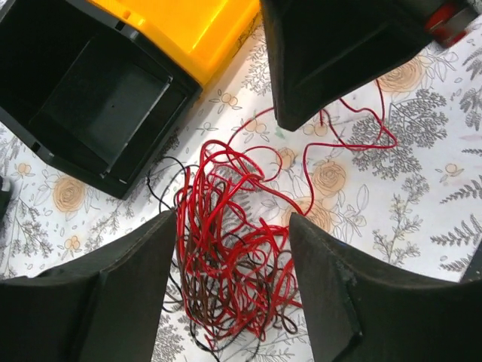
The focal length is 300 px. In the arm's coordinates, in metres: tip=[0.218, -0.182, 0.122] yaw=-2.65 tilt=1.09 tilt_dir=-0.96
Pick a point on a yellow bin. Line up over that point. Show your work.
Yellow bin: pixel (191, 47)
Going straight down, the gripper lands at: (261, 229)
Offset right in the picture: about -0.048 m
Offset up in the picture: about 0.144 m
Picture right, in the arm's axes = (cos(yaw), sin(yaw)) = (cos(-2.65), sin(-2.65)) = (-0.882, -0.472)
Picture up, in the arm's axes = (-sin(yaw), cos(yaw)) = (0.472, -0.882)
Move = offset right * picture right + offset up * picture up = -0.048 * (-0.882, -0.472) + 0.144 * (0.472, -0.882) = (0.110, -0.104) m
New position = tip + move = (0.218, -0.182) + (0.110, -0.104) = (0.328, -0.286) m
Distance to move = sqrt(0.110^2 + (-0.104)^2) = 0.151 m
Lined up before the move (within 0.02 m)? 0.151 >= 0.02, so no
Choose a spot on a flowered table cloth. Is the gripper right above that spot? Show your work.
Flowered table cloth: pixel (404, 204)
Going straight down, the gripper lands at: (261, 229)
Offset right in the picture: about 0.111 m
Offset up in the picture: about 0.019 m
Picture right, in the arm's axes = (cos(yaw), sin(yaw)) = (cos(-2.65), sin(-2.65)) = (-0.882, -0.472)
Picture up, in the arm's axes = (-sin(yaw), cos(yaw)) = (0.472, -0.882)
Move = offset right * picture right + offset up * picture up = 0.111 * (-0.882, -0.472) + 0.019 * (0.472, -0.882) = (-0.089, -0.069) m
New position = tip + move = (0.218, -0.182) + (-0.089, -0.069) = (0.129, -0.251) m
Distance to move = sqrt((-0.089)^2 + (-0.069)^2) = 0.113 m
Lined up (within 0.02 m)? 0.113 >= 0.02, so no
